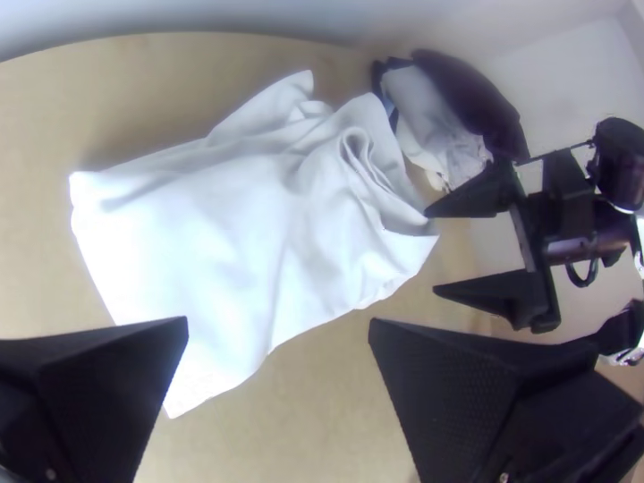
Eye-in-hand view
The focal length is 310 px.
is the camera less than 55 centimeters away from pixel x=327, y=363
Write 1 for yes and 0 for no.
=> 1
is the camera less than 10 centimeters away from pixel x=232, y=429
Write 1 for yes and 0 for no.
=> 0
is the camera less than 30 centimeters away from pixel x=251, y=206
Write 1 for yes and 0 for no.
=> 1
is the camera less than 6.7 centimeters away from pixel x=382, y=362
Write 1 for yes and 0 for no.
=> 0
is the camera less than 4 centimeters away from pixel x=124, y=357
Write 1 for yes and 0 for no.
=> 0
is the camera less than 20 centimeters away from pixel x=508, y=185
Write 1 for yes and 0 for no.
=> 0
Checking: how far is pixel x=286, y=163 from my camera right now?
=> 22.0 centimeters
